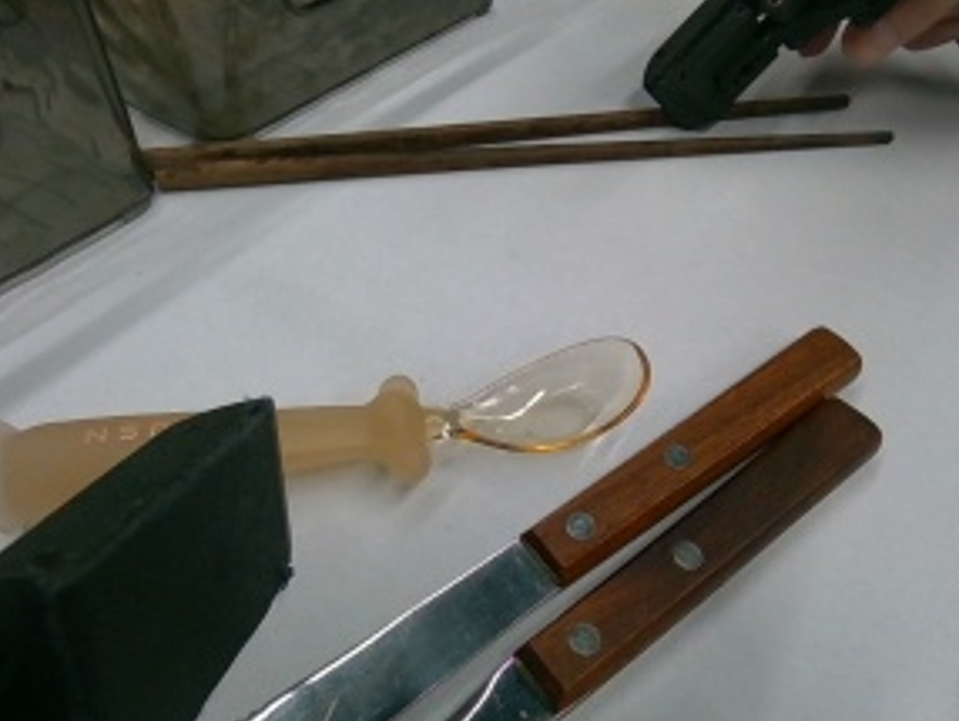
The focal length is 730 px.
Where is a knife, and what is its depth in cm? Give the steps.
Pixel: (581, 652)
Endpoints: (612, 577), (658, 634)
Apparent span = √((658 − 612)² + (634 − 577)²) = 73 px
True span ≈ 1.3 cm
Depth = focal length × true span ÷ apparent span = 730 × 1.3 ÷ 73 = 13.0 cm
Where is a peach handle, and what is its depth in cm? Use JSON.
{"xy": [41, 461], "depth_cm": 13.0}
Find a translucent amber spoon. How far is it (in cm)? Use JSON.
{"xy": [575, 390], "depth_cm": 17.8}
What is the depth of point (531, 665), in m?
0.126
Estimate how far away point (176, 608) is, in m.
0.066
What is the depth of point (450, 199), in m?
0.222
